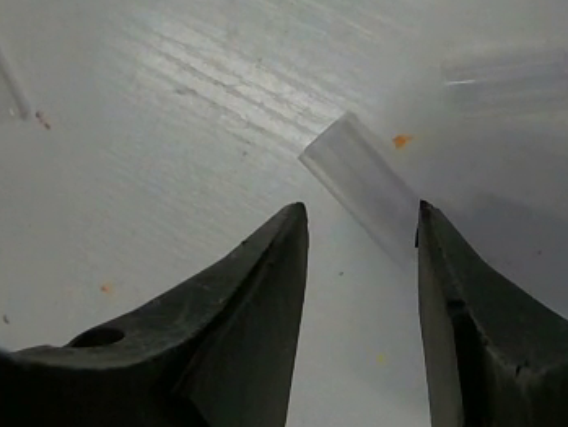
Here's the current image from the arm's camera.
Q: Camera-to-pixel (181, 136) range?
(1) 17.0 in
(2) 11.1 in
(3) 7.2 in
(4) 26.2 in
A: 3
Q: What depth would a depth sensor at the camera report for pixel (41, 228)?
(1) 8.4 in
(2) 24.3 in
(3) 17.1 in
(4) 12.0 in
A: 1
Q: Tell me the distance from the viewpoint to pixel (560, 66).
(1) 1.2 in
(2) 5.5 in
(3) 2.6 in
A: 2
Q: Distance from pixel (41, 228) to pixel (246, 35)?
(1) 0.6 in
(2) 2.0 in
(3) 3.8 in
(4) 1.1 in
A: 3
Q: What distance is pixel (246, 35) from the camera at?
(1) 13.1 in
(2) 6.5 in
A: 2
Q: I want to know how far pixel (332, 279) is from the camera.
(1) 11.5 in
(2) 7.3 in
A: 2
Q: Tell me the distance from the camera to pixel (254, 365).
(1) 6.9 in
(2) 4.0 in
A: 2
